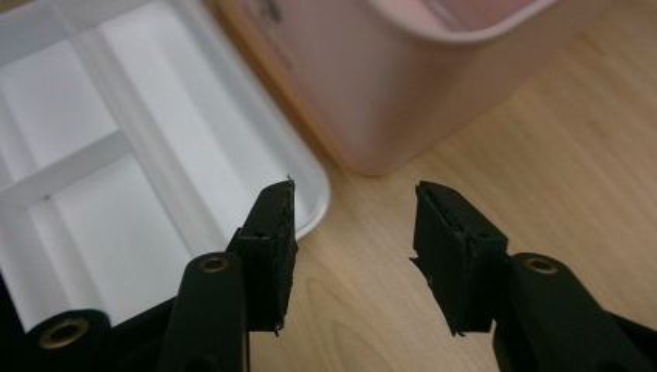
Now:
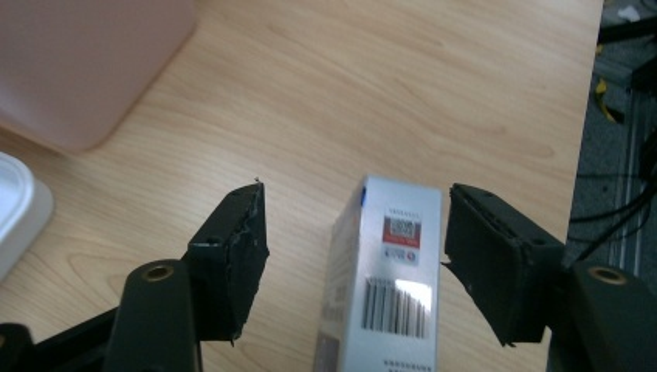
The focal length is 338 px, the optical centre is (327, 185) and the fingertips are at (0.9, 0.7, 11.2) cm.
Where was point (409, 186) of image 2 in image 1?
out of view
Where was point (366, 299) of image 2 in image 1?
out of view
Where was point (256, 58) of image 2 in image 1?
[561, 151]
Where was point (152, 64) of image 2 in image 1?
[462, 116]
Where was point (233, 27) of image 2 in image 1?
[550, 105]
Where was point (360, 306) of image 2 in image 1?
out of view
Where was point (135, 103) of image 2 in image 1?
[427, 149]
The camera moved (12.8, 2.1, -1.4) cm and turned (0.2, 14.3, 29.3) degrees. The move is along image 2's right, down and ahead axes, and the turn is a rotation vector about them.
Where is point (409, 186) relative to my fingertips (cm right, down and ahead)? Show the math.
Same point in image 1: out of view, so can't triangulate
Depth by eye ≈ 14.7 cm
Right of the camera = (x − centre x) × depth ÷ focal length = (409 − 327) × 14.7 ÷ 338 = 3.6 cm
Down from the camera = (y − centre y) × depth ÷ focal length = (186 − 185) × 14.7 ÷ 338 = 0.0 cm
Offset = (right, down, depth) − fingertips = (3.6, 0.0, 14.7) − (0.9, 0.7, 11.2) = (2.7, -0.7, 3.5) cm
Is that point where the fingertips would close? no
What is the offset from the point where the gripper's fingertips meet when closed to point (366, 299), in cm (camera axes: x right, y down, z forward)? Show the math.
Same point in image 1: out of view, so can't triangulate
Depth by eye ≈ 12.9 cm
Right of the camera = (x − centre x) × depth ÷ focal length = (366 − 327) × 12.9 ÷ 338 = 1.5 cm
Down from the camera = (y − centre y) × depth ÷ focal length = (299 − 185) × 12.9 ÷ 338 = 4.4 cm
Offset = (right, down, depth) − fingertips = (1.5, 4.4, 12.9) − (0.9, 0.7, 11.2) = (0.6, 3.7, 1.7) cm
Is that point where the fingertips would close? no
